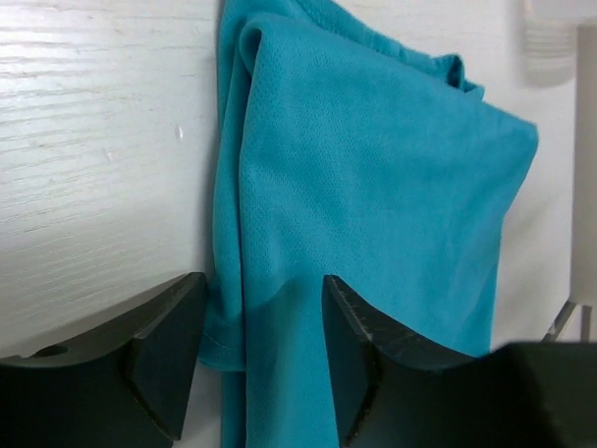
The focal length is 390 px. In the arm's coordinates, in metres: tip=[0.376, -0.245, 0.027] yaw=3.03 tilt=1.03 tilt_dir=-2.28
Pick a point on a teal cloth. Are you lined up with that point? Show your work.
Teal cloth: pixel (368, 169)
Where the gripper would land if lowered vertically: (255, 281)
Offset right in the picture ≈ 0.070 m
Offset up in the picture ≈ 0.047 m
Picture right, in the arm's axes = (cos(yaw), sin(yaw)) = (cos(3.03), sin(3.03)) = (-0.994, 0.111)
Picture up, in the arm's axes = (-sin(yaw), cos(yaw)) = (-0.111, -0.994)
Move = offset right · picture right + offset up · picture up = 0.070 · (-0.994, 0.111) + 0.047 · (-0.111, -0.994) = (-0.075, -0.039) m
New position = tip + move = (0.376, -0.245) + (-0.075, -0.039) = (0.301, -0.284) m
Distance to move = √((-0.075)² + (-0.039)²) = 0.085 m
Lined up (within 0.02 m)? 0.085 ≥ 0.02, so no
